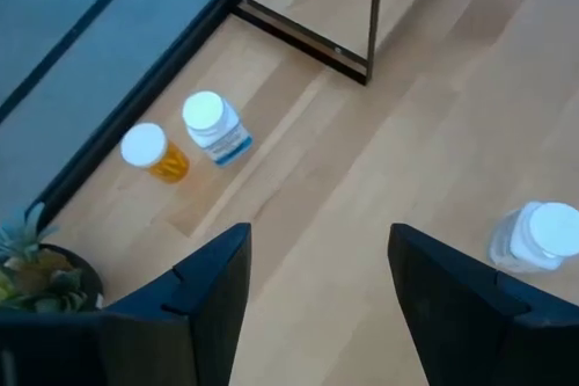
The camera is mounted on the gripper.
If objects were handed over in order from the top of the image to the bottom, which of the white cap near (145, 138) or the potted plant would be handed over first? the white cap
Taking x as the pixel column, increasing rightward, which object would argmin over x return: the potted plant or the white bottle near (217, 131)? the potted plant
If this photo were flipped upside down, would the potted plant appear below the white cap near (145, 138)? no
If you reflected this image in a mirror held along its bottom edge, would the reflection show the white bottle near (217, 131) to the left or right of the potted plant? right
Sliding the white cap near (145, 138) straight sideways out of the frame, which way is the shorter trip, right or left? left
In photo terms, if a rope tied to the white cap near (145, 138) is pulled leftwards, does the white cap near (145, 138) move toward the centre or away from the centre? away from the centre
